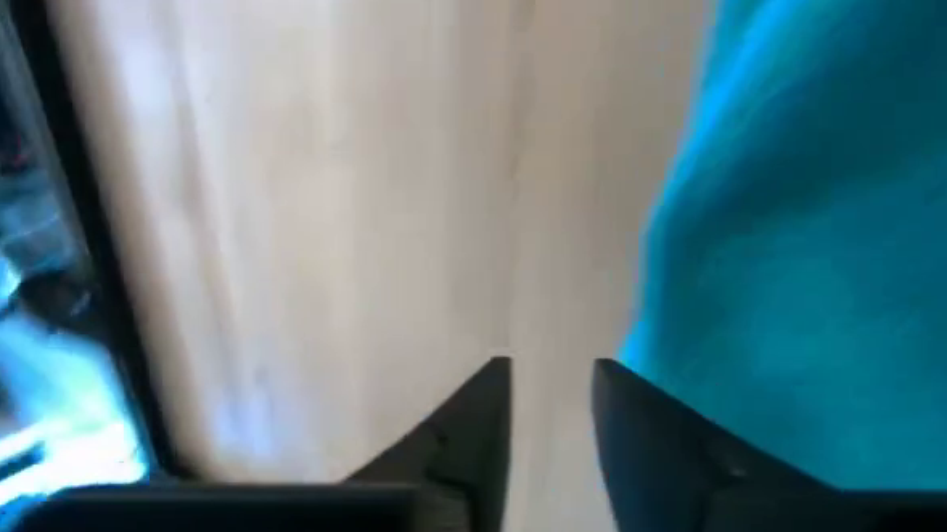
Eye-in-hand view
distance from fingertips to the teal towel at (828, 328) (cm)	6.0
